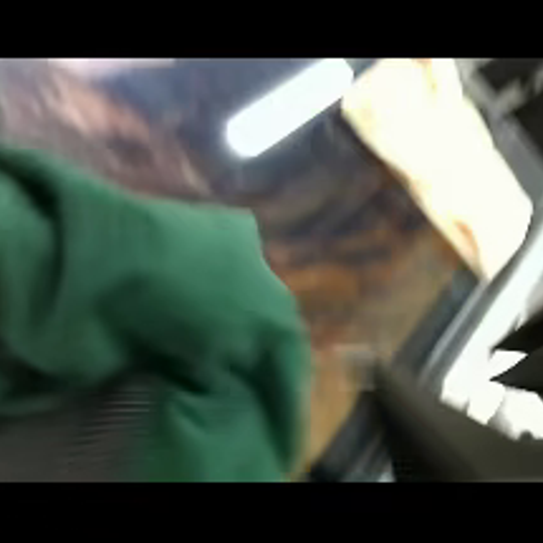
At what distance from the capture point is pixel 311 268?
68.2cm

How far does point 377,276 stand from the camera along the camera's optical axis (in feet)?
2.411

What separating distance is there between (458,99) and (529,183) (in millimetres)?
185

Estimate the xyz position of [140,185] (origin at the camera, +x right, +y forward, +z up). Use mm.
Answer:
(-129, 595, 85)

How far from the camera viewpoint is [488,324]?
0.819 meters

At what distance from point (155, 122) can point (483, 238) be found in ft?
1.601

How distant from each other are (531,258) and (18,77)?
738 mm

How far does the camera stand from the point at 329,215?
721 mm

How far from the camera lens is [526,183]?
0.986 metres

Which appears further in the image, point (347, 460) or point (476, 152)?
point (476, 152)

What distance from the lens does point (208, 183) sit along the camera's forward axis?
0.642 metres

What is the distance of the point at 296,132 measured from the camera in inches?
28.97

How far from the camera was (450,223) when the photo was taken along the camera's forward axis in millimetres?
835

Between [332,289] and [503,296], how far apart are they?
0.306 m

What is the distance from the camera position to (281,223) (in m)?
0.677

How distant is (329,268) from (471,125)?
0.398 meters

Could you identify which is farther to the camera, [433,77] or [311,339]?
[433,77]

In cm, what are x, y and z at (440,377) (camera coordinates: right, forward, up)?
(20.6, 74.6, -13.0)

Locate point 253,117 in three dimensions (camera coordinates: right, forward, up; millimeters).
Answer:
(-21, 707, 179)

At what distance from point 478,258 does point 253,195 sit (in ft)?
1.170

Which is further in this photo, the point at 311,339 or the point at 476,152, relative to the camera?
the point at 476,152
